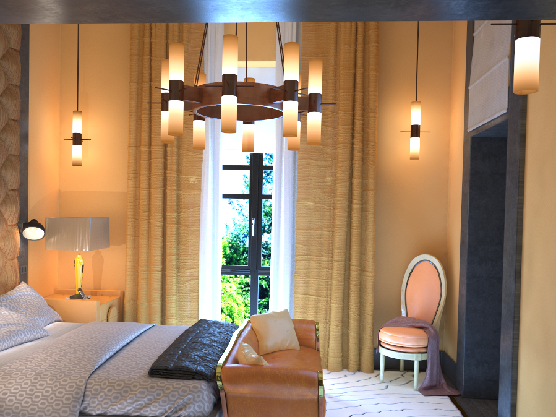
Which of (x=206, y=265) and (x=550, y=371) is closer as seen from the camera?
(x=550, y=371)

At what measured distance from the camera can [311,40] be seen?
5299 millimetres

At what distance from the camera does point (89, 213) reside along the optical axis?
5565mm

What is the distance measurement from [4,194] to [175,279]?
67.5 inches

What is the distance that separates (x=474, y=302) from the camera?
4.53 meters

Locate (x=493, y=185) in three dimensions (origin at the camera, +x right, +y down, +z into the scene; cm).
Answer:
(176, -18, 453)

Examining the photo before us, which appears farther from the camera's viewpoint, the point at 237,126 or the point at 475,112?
the point at 237,126

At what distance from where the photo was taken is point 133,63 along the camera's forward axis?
535cm

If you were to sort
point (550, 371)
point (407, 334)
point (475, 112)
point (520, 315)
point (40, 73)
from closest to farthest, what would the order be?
1. point (550, 371)
2. point (520, 315)
3. point (475, 112)
4. point (407, 334)
5. point (40, 73)

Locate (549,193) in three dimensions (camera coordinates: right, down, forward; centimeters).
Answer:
(152, -8, 311)

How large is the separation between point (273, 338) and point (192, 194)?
176 cm

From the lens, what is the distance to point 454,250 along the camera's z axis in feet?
16.6

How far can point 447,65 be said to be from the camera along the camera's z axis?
5.37 metres

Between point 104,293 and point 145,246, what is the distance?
679 millimetres

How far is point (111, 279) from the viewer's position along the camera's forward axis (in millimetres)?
5541

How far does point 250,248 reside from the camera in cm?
571

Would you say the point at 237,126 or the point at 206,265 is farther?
the point at 237,126

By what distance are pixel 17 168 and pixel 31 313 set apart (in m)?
1.24

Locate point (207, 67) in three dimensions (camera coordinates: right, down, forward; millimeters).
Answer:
(-686, -1370, 5372)

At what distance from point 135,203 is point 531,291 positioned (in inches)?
143

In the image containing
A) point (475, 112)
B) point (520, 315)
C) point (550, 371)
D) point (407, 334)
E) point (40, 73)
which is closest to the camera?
point (550, 371)

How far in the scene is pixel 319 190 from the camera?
5.28m

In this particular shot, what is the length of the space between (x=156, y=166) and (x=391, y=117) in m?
2.32
